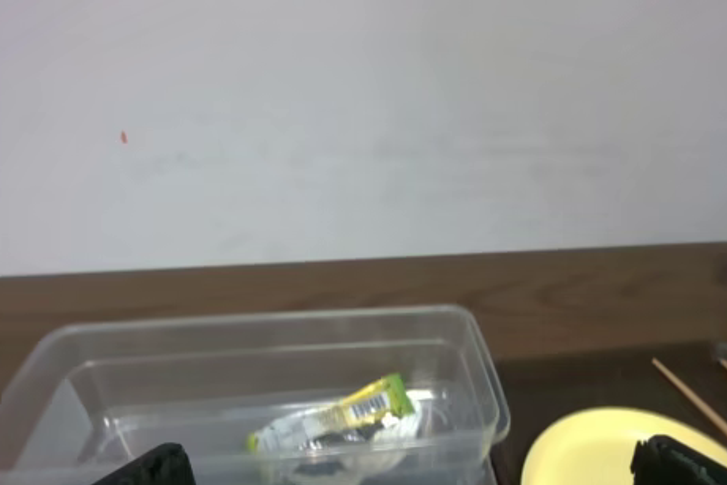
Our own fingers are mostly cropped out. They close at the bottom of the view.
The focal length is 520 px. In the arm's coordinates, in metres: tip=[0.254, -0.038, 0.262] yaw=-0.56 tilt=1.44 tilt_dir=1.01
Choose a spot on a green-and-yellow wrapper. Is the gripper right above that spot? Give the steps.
Green-and-yellow wrapper: pixel (335, 417)
Where the gripper would land: below the picture
Offset right in the picture ≈ -0.045 m
Offset up in the picture ≈ 0.209 m
Picture right, in the arm's axes = (cos(yaw), sin(yaw)) = (cos(-0.56), sin(-0.56)) = (0.847, -0.531)
Picture up, in the arm's axes = (-sin(yaw), cos(yaw)) = (0.531, 0.847)
Move = offset right · picture right + offset up · picture up = -0.045 · (0.847, -0.531) + 0.209 · (0.531, 0.847) = (0.073, 0.201) m
Target = tip + move = (0.254, -0.038) + (0.073, 0.201) = (0.327, 0.163) m
Length of the move = √(0.073² + 0.201²) = 0.214 m
Lined up (within 0.02 m)? 0.214 ≥ 0.02, so no
